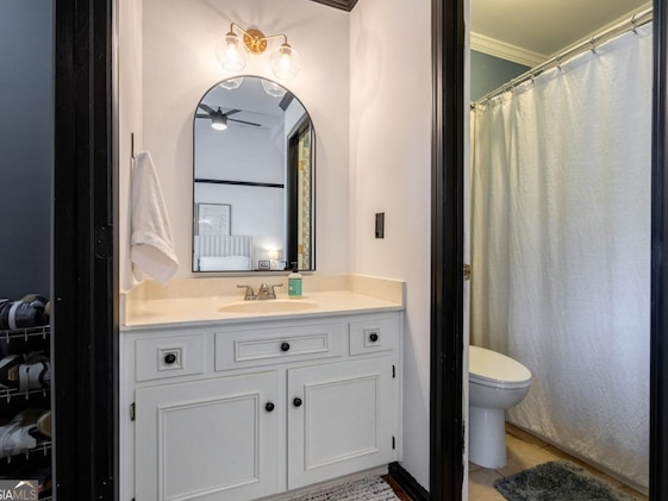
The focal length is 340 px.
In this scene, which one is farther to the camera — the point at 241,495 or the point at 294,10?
the point at 294,10

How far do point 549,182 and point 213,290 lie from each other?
1968 mm

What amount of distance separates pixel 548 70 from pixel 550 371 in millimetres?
1719

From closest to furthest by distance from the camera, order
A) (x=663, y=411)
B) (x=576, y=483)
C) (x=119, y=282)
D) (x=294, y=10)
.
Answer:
(x=663, y=411) → (x=119, y=282) → (x=576, y=483) → (x=294, y=10)

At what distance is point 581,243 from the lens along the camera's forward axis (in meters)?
1.78

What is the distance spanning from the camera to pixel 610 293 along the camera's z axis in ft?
5.41

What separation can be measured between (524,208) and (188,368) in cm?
200

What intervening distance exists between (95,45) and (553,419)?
8.56 feet

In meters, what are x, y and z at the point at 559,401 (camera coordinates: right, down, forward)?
(1.26, 0.85, 1.88)

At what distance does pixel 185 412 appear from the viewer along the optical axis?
1.26 m

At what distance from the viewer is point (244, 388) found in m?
1.34

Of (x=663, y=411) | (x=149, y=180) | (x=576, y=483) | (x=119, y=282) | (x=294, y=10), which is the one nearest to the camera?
(x=663, y=411)

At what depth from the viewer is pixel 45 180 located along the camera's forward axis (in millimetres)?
1131

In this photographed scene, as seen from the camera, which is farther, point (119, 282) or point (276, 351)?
point (276, 351)

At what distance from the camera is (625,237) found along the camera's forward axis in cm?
159

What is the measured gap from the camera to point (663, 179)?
0.73 metres

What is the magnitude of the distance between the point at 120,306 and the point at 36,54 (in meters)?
0.85

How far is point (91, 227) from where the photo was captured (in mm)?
962

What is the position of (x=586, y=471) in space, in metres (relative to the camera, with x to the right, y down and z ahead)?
(1.26, 1.10, 1.66)

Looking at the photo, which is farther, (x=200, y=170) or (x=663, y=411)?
(x=200, y=170)

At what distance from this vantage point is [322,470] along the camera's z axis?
1.46m

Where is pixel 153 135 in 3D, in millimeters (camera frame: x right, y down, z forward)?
(-900, -575, 1733)

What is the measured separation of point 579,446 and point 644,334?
704mm
